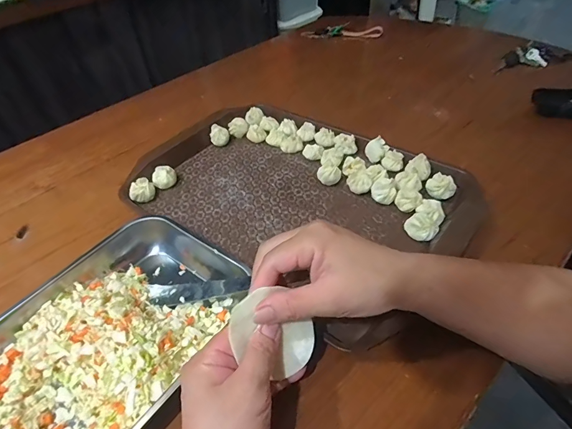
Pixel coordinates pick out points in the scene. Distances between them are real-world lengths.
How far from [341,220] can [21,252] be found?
401 millimetres

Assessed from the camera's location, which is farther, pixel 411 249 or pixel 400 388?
pixel 411 249

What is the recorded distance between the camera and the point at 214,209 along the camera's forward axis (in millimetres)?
459

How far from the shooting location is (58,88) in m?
1.201

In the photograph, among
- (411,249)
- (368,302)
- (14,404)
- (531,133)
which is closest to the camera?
(368,302)

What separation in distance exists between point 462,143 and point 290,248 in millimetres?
497

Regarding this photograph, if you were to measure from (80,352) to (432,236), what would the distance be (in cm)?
36.9

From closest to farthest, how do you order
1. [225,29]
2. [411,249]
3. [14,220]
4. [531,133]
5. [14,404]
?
[14,404]
[411,249]
[14,220]
[531,133]
[225,29]

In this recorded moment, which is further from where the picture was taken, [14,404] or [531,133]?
[531,133]

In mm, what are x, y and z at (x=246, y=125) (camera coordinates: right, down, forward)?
(-66, -144, 576)

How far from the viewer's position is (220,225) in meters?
0.439

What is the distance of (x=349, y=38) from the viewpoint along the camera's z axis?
0.908m

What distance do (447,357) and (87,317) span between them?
1.075 ft

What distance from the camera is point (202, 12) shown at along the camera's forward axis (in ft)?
4.812

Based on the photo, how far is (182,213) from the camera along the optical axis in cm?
45.8

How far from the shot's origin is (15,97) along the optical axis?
112.4 centimetres

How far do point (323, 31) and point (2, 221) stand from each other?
824mm

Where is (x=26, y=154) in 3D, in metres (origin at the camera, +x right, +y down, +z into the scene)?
(-0.432, -0.101, 0.568)

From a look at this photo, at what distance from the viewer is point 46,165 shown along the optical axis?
554 mm

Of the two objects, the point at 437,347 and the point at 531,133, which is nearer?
the point at 437,347

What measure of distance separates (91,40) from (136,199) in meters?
1.078

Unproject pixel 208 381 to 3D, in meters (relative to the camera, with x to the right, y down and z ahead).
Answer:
(-0.052, 0.111, 0.232)

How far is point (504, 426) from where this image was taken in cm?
97.0
